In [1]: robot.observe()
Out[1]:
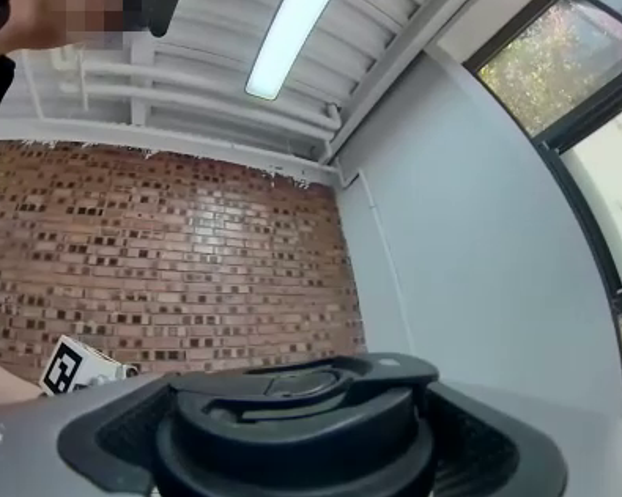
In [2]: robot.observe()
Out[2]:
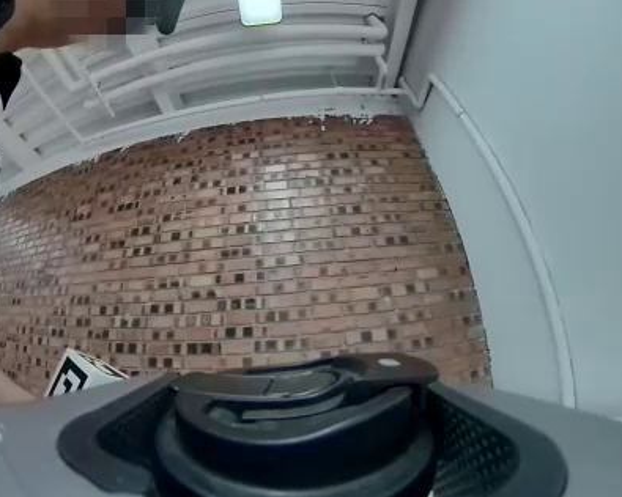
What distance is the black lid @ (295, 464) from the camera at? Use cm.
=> 5 cm.
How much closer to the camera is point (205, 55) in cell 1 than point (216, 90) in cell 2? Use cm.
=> 27 cm.
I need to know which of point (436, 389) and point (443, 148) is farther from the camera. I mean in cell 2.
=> Point (443, 148).
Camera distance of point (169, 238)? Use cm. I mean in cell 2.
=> 107 cm.
